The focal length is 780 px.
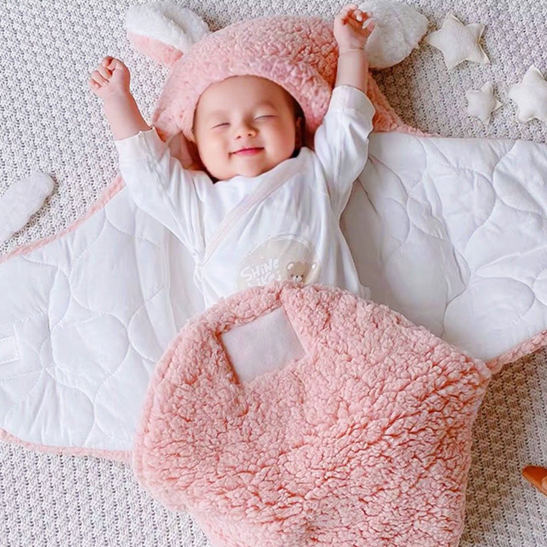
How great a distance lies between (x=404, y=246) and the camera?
1.17 metres

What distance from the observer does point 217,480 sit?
995 mm

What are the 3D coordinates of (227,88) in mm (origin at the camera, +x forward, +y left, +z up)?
(1099, 66, 262)

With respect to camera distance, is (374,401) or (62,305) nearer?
(374,401)

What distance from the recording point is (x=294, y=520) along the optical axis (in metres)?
0.99

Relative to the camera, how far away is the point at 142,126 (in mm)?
1137

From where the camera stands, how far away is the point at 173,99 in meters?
1.14

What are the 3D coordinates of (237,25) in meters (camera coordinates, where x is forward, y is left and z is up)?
(1.14, 0.05, 0.37)

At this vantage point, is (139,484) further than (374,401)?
Yes

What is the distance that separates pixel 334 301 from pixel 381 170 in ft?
0.87

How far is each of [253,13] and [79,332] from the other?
0.59m

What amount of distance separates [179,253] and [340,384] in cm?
35

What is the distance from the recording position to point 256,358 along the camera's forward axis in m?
1.04

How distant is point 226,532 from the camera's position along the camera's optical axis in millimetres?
1036

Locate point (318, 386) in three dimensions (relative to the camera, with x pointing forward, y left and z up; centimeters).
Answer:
(102, -6, -15)

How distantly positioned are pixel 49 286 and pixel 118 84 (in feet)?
1.06

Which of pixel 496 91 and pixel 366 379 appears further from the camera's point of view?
pixel 496 91

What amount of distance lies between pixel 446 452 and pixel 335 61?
585 millimetres

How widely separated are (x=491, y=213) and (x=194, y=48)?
1.65 feet

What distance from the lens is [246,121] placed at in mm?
1093

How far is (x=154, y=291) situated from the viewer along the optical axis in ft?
3.85
